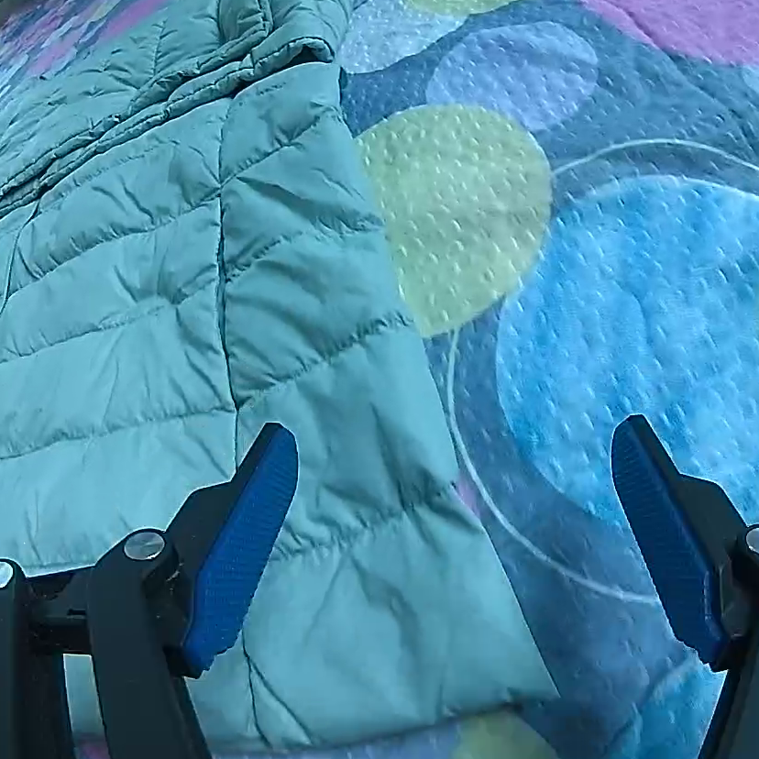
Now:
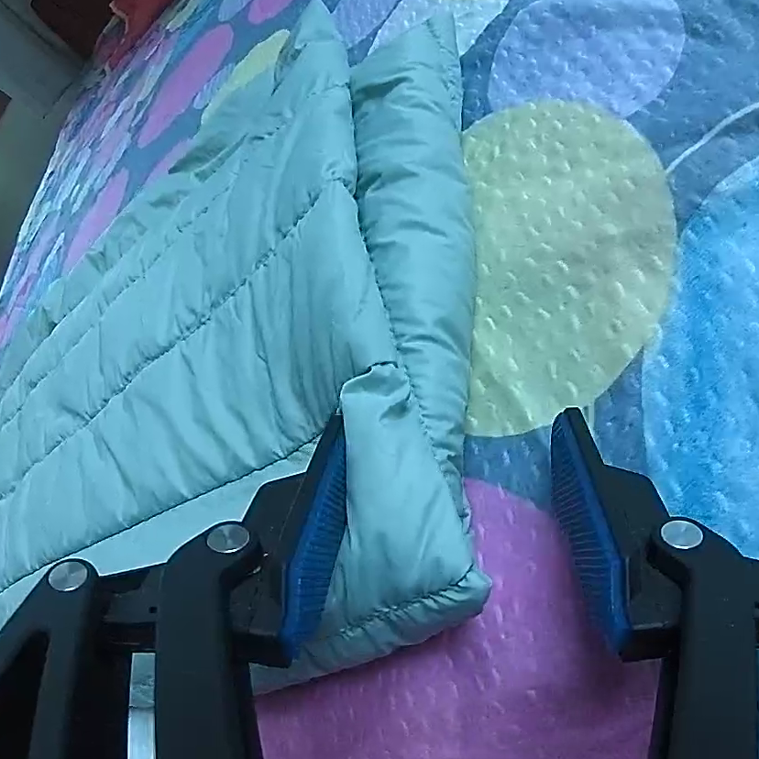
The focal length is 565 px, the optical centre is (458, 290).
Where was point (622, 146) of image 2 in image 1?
[523, 150]
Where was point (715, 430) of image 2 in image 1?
[552, 357]
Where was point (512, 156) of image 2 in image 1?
[435, 140]
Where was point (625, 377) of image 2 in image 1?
[487, 312]
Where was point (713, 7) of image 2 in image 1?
[624, 69]
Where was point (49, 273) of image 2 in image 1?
out of view
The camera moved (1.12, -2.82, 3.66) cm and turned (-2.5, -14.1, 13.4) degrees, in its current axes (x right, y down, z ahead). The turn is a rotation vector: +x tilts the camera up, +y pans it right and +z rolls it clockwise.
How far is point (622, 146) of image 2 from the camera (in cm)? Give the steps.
Same point in image 1: (523, 150)
Lens distortion: too large to triangulate
Depth by eye ≈ 15.1 cm
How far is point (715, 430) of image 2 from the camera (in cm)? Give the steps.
Same point in image 1: (552, 357)
Lens distortion: too large to triangulate
Depth by eye ≈ 10.8 cm
